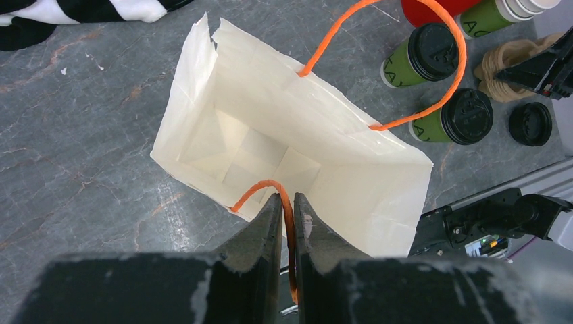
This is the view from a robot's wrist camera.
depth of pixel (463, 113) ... 45 centimeters
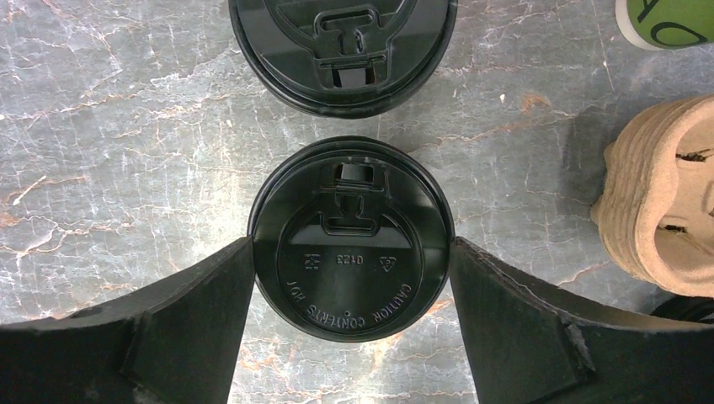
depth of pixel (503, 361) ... 10 centimeters
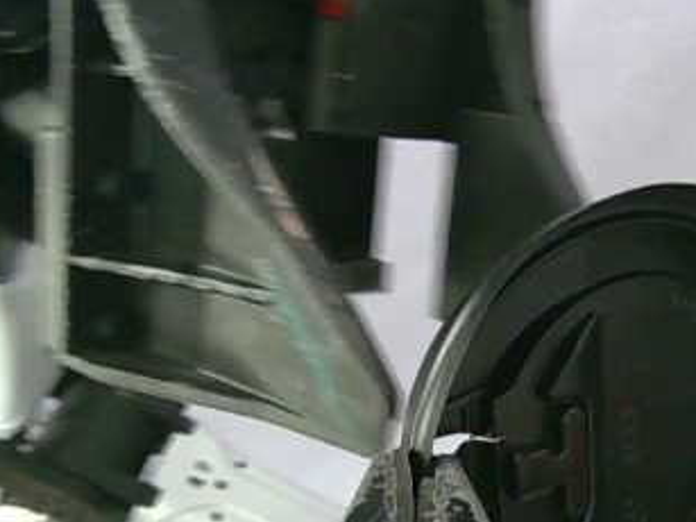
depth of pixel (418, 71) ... 27 centimeters
